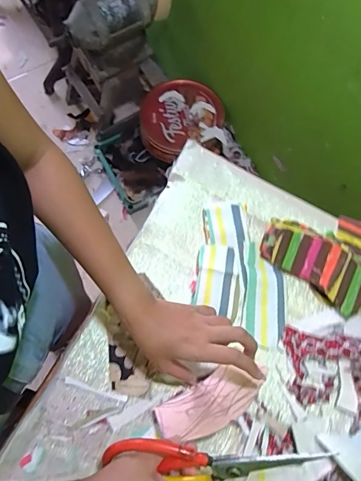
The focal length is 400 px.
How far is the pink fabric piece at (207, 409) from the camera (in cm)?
44.3
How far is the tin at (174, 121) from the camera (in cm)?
127.1
